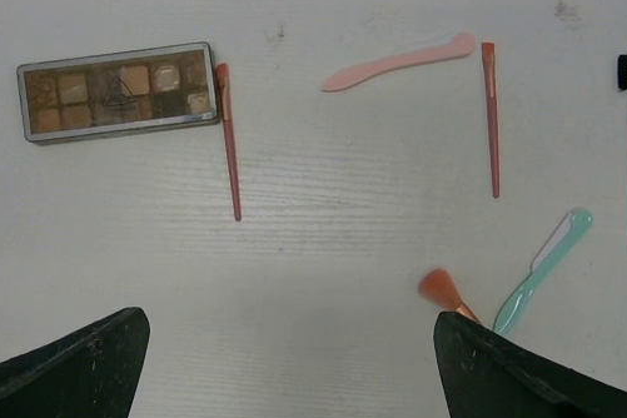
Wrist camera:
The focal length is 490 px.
Which way would a fan aimed from the mint applicator at pixel (x=543, y=270) at the brown palette at pixel (x=118, y=90) push the air, left or right as seen by the camera?
Answer: Left
Suppose the pink spatula at pixel (x=399, y=63) gets towed away from the red stick at pixel (x=229, y=139). Which side of the pink spatula at pixel (x=399, y=63) is at the back, left or right?
Answer: Left
Which of the mint applicator at pixel (x=543, y=270) or the brown palette at pixel (x=118, y=90) does not have the other one to its right, from the camera's view?
Answer: The mint applicator
Pushing the orange-red stick at pixel (x=491, y=118) from its left side in the image, would it travel toward the middle or the edge of the photo?
Answer: The edge
Suppose the orange brush at pixel (x=442, y=288) gets flicked horizontally so it leaves the picture as soon as possible. Does it go right or left?
Answer: Right
